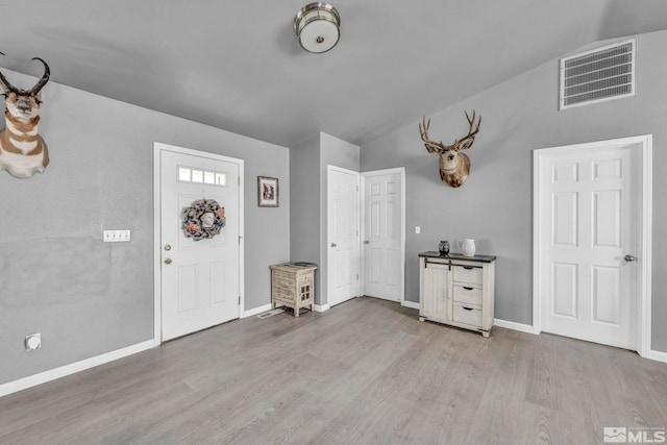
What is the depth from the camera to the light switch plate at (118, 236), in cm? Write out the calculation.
Edge pixels: (102, 236), (130, 236)
Actual size parallel to the image plane ≈ 26.8 cm
Size in the image = 130 − 102 = 28 px
Focal length ≈ 280 px
Depth = focal length × actual size / size in the image = 280 × 26.8 / 28 = 268.0 cm
